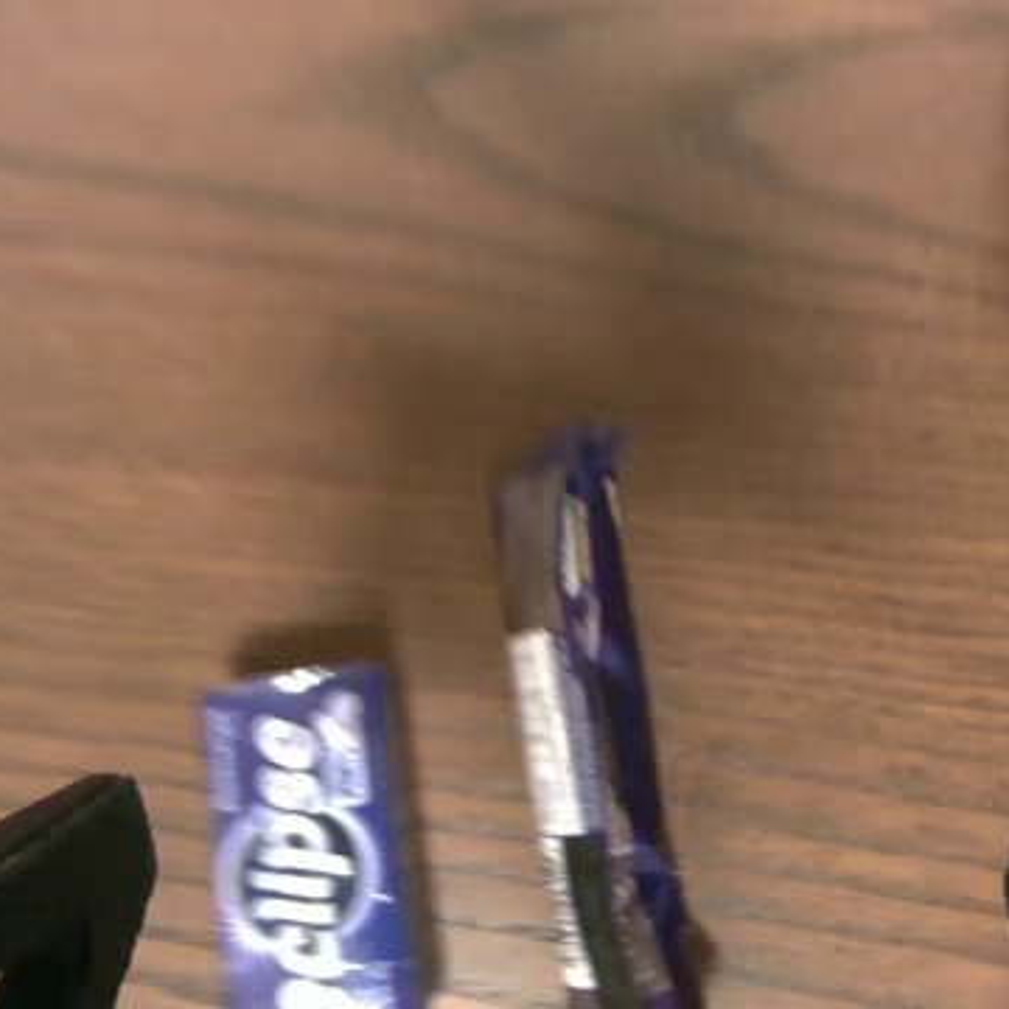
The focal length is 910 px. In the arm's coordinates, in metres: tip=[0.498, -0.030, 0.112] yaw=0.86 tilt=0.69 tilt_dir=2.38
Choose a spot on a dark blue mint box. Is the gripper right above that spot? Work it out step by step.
Dark blue mint box: at (301, 774)
Going straight down, the gripper lands at: (545, 776)
Gap right in the image: about -0.050 m
Gap up in the image: about -0.001 m
Image right, in the arm's axes = (cos(yaw), sin(yaw)) = (cos(0.86), sin(0.86)) = (0.652, 0.758)
Image up, in the arm's axes = (-sin(yaw), cos(yaw)) = (-0.758, 0.652)
Move = gap right * image right + gap up * image up = -0.050 * (0.652, 0.758) + (-0.001) * (-0.758, 0.652) = (-0.032, -0.039) m
Goal = tip + move = (0.498, -0.030) + (-0.032, -0.039) = (0.466, -0.069) m
Distance to move = sqrt((-0.032)^2 + (-0.039)^2) = 0.050 m
Lined up (within 0.02 m)? 0.050 >= 0.02, so no
